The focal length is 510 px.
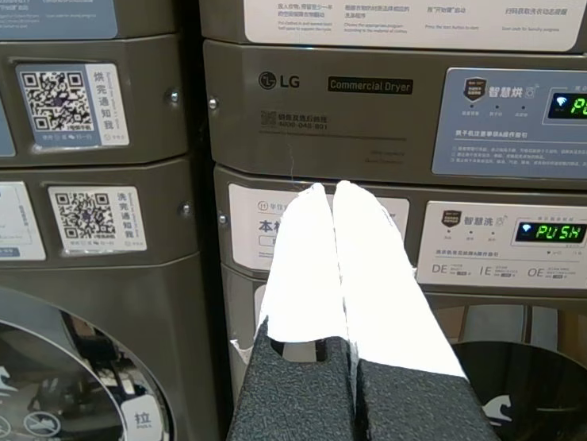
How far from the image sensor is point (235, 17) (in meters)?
0.456

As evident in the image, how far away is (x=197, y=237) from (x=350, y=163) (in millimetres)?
229

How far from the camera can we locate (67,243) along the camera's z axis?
603mm

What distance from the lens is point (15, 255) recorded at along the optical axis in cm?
60.4

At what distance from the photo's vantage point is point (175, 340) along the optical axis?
2.277ft

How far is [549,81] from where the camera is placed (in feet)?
1.479

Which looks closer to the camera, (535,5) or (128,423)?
(535,5)

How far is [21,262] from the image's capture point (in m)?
0.610

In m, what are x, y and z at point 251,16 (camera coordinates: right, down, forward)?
(-0.037, -0.178, 0.451)

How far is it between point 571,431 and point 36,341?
74.6 cm

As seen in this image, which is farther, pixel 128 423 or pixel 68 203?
pixel 128 423

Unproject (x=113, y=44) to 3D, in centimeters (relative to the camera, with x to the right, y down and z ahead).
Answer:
(-17.0, -16.7, 48.7)

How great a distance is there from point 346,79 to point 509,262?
0.872 feet

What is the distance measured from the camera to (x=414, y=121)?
479 mm

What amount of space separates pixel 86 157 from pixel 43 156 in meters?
0.045

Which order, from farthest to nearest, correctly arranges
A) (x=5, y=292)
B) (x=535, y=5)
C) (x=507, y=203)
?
(x=5, y=292)
(x=507, y=203)
(x=535, y=5)

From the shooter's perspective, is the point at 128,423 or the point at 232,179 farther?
the point at 128,423

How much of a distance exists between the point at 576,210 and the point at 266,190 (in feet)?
1.027

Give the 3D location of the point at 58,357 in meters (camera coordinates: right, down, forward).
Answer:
(-0.323, 0.187, 0.707)

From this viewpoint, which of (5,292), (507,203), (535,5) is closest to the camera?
(535,5)

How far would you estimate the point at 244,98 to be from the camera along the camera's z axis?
1.615ft

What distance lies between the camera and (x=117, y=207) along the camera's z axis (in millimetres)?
582

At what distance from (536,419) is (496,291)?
260mm
